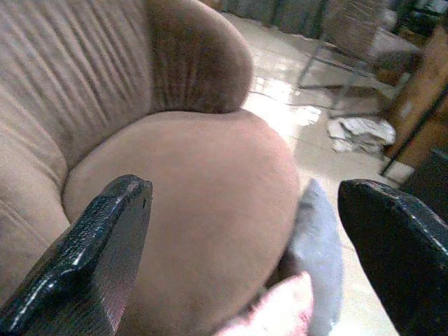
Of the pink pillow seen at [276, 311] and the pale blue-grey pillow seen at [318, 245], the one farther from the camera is the pale blue-grey pillow.
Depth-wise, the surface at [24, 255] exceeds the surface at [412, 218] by 26.6 cm.
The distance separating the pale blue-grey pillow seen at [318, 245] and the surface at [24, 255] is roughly 42.3 cm.
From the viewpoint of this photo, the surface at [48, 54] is 47.6 cm away.
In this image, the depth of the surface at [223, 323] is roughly 38.7 cm.
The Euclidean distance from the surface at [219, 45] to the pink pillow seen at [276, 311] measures 53.3 cm.
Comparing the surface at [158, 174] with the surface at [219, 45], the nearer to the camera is the surface at [158, 174].
